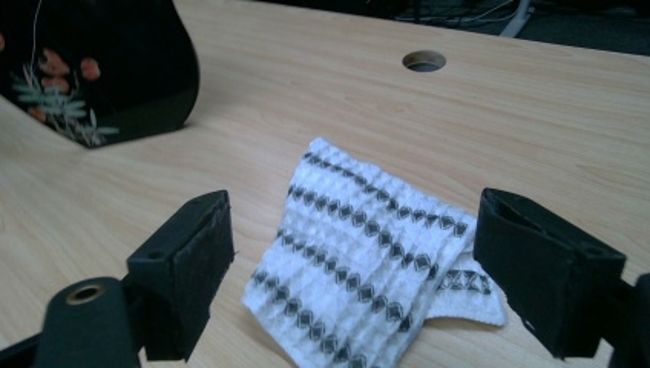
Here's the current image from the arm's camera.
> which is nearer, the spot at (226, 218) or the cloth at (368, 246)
spot at (226, 218)
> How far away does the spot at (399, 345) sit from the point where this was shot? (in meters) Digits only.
0.188
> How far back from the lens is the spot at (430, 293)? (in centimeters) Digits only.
20.3
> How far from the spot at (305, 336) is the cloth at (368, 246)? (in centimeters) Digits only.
6.6
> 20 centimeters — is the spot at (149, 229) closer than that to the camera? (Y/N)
N
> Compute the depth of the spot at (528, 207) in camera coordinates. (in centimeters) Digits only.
8.1
